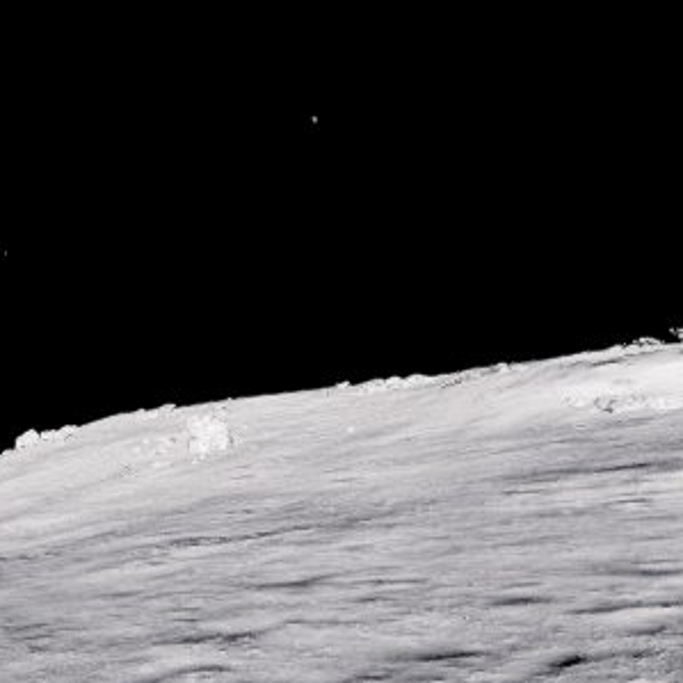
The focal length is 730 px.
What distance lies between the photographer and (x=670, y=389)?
1398 inches

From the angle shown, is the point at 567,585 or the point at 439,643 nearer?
the point at 439,643

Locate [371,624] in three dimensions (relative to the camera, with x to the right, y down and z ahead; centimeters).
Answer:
(30, 393, 1021)

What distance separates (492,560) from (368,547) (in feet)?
11.3

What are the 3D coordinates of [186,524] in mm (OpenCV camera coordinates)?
(-5386, 6334, 24050)

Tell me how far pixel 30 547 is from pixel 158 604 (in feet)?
50.2

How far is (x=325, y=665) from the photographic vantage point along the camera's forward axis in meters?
8.66

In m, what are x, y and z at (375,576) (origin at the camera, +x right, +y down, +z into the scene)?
(0.47, 4.22, 13.17)

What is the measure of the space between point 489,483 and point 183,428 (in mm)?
32996

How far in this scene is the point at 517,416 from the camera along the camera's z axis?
36290 mm

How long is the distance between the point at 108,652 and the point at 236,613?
7.33ft

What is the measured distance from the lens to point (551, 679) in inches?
299

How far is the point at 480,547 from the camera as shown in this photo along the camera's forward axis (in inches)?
579

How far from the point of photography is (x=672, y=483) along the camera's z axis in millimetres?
19394

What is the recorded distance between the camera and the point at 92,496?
122 ft

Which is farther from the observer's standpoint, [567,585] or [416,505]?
[416,505]

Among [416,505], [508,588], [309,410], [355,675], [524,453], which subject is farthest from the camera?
[309,410]

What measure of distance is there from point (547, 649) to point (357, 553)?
24.0 ft

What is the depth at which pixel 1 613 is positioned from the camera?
13.9 meters

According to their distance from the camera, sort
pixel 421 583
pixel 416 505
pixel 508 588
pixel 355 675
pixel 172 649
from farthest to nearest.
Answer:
pixel 416 505
pixel 421 583
pixel 508 588
pixel 172 649
pixel 355 675

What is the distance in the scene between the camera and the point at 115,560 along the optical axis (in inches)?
743

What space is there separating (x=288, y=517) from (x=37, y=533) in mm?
14127
